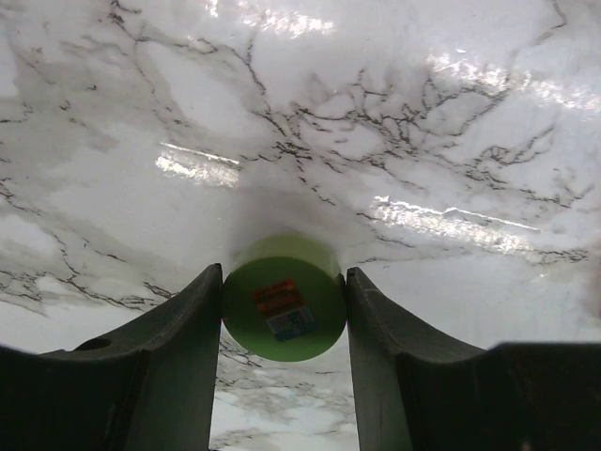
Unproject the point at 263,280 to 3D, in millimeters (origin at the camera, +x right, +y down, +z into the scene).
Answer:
(-14, 18, 135)

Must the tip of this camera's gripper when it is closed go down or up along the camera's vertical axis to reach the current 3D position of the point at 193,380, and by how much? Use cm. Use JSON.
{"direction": "down", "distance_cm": 1.9}

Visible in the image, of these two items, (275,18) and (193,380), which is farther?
(275,18)

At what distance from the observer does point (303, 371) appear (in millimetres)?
189

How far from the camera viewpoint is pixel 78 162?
150mm

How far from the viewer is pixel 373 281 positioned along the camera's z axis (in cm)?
16.8

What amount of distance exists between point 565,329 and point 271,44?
0.603 ft

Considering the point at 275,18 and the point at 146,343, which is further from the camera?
the point at 275,18

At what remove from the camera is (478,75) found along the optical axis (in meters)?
0.133

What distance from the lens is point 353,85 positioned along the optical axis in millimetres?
136

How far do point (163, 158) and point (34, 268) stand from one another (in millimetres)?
87

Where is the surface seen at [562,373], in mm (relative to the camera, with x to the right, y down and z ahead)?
(22, 12, 31)

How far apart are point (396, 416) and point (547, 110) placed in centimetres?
13.0

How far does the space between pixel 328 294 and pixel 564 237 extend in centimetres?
10.7

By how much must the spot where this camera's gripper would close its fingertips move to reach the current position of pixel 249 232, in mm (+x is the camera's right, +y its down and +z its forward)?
(-17, -18, 11)

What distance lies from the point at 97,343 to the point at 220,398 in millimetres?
141

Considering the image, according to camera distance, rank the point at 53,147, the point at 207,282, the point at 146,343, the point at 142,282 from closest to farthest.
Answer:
the point at 146,343 → the point at 207,282 → the point at 53,147 → the point at 142,282

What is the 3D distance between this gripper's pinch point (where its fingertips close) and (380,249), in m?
0.043

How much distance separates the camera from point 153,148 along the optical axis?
147 mm

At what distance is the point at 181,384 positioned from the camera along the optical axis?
84 millimetres

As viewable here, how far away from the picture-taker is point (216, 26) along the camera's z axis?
0.425ft

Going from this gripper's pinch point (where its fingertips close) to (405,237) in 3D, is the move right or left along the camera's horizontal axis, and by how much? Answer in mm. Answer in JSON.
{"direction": "right", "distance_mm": 50}

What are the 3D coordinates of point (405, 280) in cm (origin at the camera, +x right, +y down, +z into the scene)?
(4.6, 2.3, 16.7)

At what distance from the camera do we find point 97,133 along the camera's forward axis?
14.5cm

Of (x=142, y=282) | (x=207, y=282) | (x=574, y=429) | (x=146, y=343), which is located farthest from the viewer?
(x=142, y=282)

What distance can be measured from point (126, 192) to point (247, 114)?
0.062 meters
